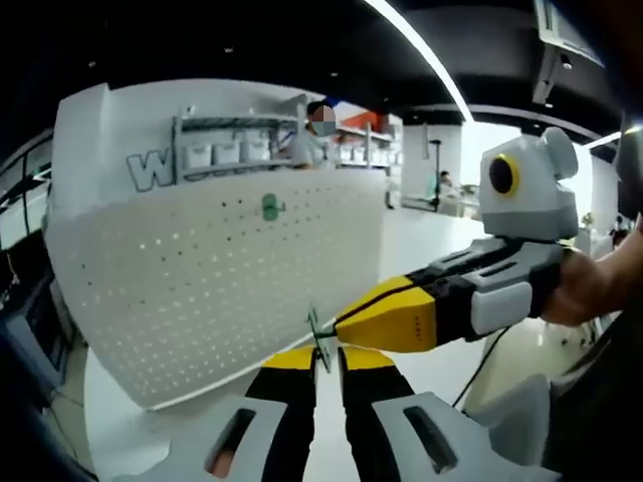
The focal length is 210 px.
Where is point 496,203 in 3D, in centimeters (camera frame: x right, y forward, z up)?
(11.6, 10.7, 2.8)

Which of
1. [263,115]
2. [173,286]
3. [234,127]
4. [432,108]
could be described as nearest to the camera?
[173,286]

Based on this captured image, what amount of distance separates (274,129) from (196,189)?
118.28 inches

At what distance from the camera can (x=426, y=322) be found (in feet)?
0.257

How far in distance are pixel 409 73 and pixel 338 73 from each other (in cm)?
117.9

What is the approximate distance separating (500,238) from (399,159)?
16.440 ft

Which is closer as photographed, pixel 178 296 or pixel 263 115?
pixel 178 296

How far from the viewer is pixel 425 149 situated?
172.6 centimetres

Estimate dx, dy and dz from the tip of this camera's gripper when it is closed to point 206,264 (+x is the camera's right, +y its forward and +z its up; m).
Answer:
(-0.169, 0.154, 0.023)

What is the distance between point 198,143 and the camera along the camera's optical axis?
6.704ft

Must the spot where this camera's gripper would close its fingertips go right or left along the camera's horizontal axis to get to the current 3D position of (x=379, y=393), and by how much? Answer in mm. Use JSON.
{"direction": "right", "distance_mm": 21}

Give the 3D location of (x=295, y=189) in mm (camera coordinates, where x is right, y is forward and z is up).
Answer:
(-48, 358, 97)

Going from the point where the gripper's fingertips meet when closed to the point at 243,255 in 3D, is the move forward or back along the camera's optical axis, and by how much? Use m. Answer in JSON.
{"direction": "forward", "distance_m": 0.195}

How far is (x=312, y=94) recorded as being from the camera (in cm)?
301.1

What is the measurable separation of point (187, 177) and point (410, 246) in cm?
239.4

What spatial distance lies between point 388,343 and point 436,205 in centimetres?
231.3

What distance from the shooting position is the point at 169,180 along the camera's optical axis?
195.7cm

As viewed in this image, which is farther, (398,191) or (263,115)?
(398,191)

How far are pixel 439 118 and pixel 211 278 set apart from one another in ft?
19.877

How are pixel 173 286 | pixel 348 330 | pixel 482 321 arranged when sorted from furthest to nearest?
pixel 173 286
pixel 348 330
pixel 482 321

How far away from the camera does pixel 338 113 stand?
341.8 cm

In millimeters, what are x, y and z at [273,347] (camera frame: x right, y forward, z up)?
(-106, 408, -217)

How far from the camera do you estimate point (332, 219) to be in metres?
0.437

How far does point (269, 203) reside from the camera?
32.9 centimetres

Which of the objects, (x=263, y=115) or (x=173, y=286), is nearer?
(x=173, y=286)

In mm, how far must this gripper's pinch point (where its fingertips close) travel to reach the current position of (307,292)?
322

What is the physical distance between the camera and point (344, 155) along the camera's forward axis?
322.1cm
